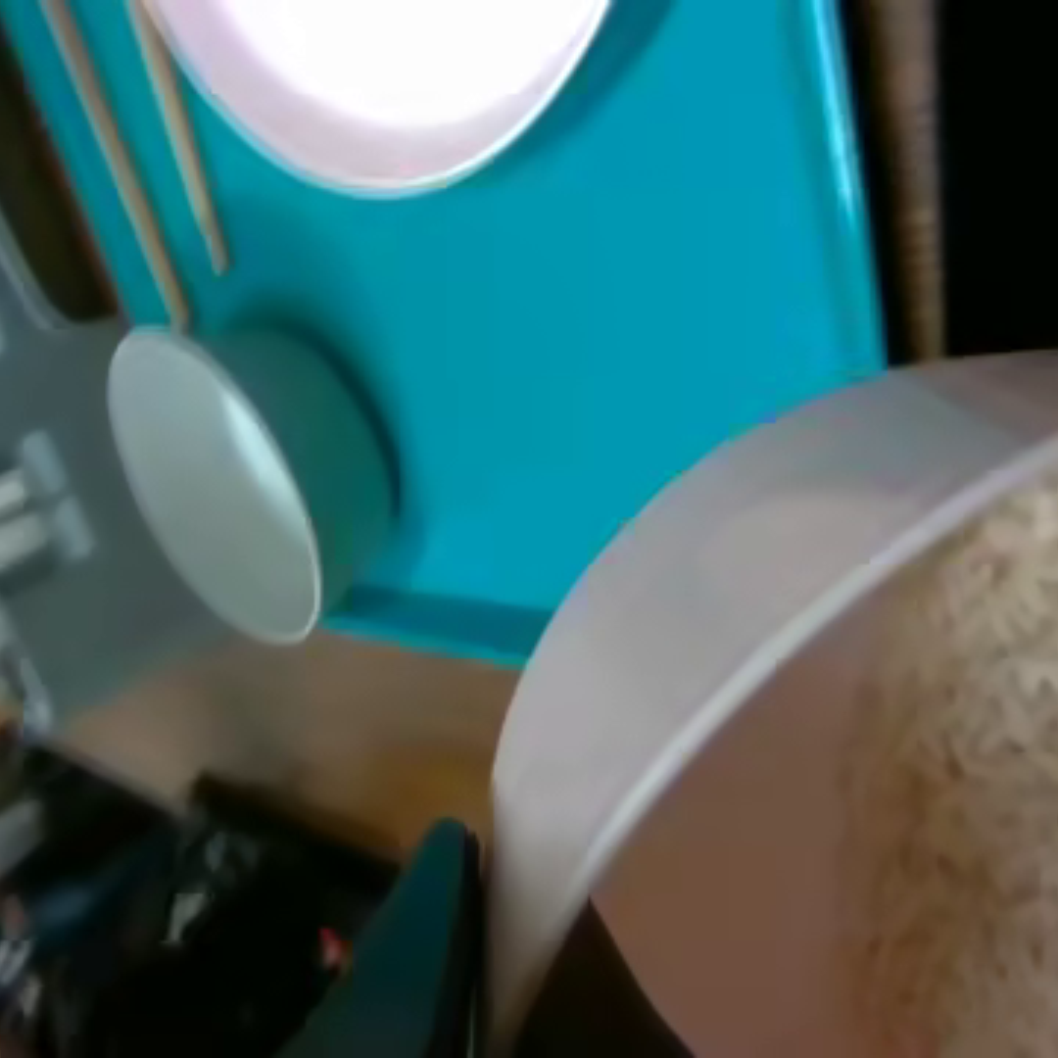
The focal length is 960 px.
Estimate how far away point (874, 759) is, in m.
0.12
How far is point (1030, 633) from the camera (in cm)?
11.5
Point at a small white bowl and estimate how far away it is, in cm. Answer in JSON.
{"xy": [242, 468], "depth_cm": 39.0}
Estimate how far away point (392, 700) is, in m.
0.41
